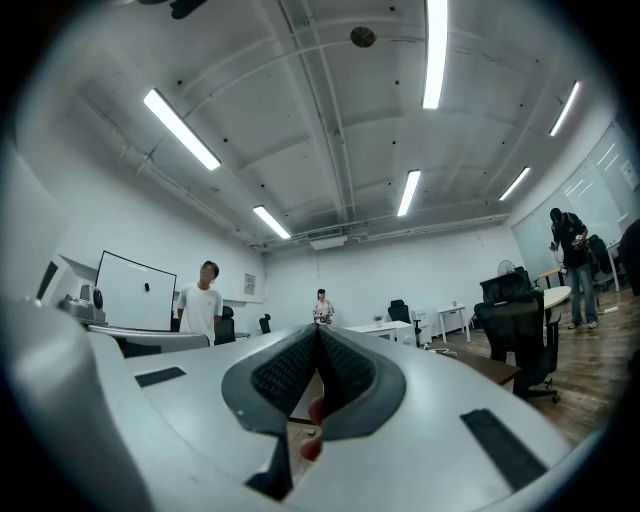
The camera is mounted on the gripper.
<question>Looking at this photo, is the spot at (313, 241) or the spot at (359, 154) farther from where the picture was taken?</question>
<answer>the spot at (313, 241)</answer>
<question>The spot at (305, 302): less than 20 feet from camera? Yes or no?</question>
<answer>yes</answer>
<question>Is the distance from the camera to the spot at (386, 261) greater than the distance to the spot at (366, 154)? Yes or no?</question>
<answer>yes</answer>
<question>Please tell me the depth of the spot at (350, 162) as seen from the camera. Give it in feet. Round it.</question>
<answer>9 feet</answer>
